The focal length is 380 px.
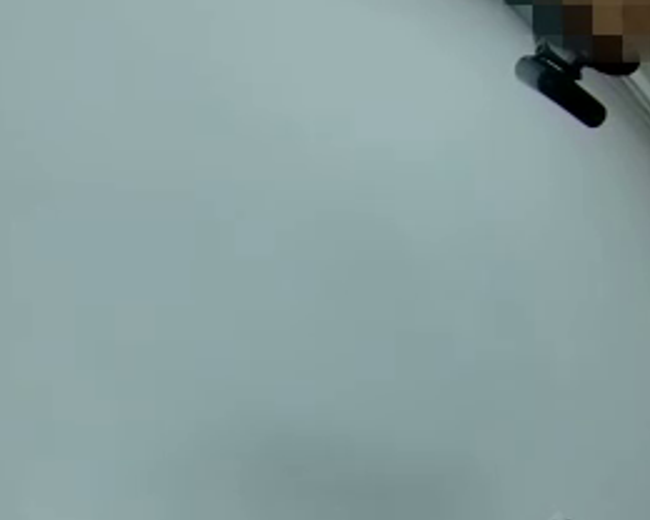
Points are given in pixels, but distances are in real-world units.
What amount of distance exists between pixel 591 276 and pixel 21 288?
1.30m

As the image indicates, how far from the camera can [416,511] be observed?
1.890ft

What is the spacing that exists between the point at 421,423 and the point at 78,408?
58.4 centimetres

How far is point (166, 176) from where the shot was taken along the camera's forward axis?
65.6 centimetres

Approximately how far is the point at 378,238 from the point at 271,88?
379 mm

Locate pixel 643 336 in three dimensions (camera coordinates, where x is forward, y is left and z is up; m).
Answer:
(0.985, -1.038, -0.181)

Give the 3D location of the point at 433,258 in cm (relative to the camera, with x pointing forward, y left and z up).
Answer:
(77.2, -22.2, 0.8)

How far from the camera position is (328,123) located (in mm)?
804

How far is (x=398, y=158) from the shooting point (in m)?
0.83

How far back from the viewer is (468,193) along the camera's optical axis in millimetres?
871

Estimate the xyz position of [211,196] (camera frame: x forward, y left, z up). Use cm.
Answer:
(66.7, 19.4, 11.4)

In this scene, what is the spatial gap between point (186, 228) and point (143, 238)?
70 mm

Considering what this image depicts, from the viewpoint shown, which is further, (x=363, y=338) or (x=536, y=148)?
(x=536, y=148)

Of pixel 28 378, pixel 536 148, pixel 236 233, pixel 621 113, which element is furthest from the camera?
pixel 621 113

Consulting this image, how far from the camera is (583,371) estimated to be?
82.9 centimetres

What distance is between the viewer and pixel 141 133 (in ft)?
2.19

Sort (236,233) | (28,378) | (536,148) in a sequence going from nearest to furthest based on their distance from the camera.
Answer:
(28,378), (236,233), (536,148)

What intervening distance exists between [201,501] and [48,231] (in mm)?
496

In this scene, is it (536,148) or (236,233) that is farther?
(536,148)

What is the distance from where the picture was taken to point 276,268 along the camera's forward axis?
2.155ft

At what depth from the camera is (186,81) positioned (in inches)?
28.93

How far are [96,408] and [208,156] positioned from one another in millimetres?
463

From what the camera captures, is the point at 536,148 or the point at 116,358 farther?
the point at 536,148
